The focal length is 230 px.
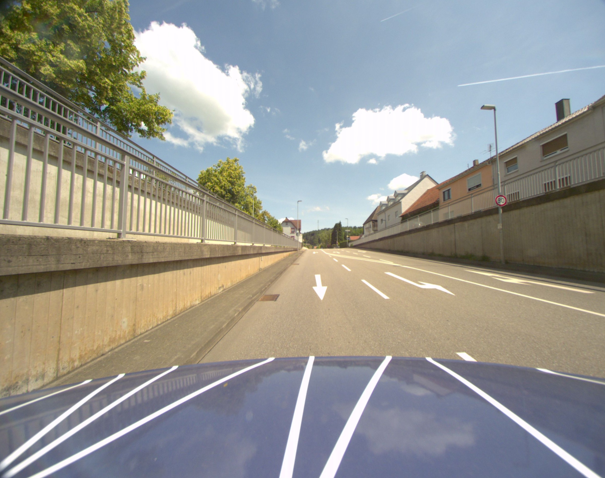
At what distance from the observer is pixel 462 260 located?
46.9 feet

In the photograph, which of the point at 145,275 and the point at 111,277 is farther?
the point at 145,275

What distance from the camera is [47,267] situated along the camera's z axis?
2.32 m

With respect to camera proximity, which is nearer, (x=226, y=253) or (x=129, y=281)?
(x=129, y=281)

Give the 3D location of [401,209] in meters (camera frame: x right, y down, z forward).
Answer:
(18.32, -5.46, 41.06)

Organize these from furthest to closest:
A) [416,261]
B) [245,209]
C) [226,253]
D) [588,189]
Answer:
[245,209] → [416,261] → [588,189] → [226,253]

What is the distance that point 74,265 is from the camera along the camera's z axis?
101 inches

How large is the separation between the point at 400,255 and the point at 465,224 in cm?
800

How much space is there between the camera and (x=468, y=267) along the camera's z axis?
11.7m

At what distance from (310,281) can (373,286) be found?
110 inches

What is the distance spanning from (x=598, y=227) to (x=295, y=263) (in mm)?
15513

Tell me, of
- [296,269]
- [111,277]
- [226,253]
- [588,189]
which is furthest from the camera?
[296,269]

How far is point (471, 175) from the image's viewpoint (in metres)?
23.9

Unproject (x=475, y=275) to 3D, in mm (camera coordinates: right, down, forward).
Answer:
(7487, 1557, 9462)

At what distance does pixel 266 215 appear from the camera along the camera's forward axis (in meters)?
47.9

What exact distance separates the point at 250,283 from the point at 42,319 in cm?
673

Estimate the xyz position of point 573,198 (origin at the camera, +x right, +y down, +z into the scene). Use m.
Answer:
(10.20, -1.54, 8.13)

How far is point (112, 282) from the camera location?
10.3 ft

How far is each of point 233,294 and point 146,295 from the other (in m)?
3.41

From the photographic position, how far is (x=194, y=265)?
16.5 ft

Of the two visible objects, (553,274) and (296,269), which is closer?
(553,274)

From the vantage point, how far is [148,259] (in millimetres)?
3650

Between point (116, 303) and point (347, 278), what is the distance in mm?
8298
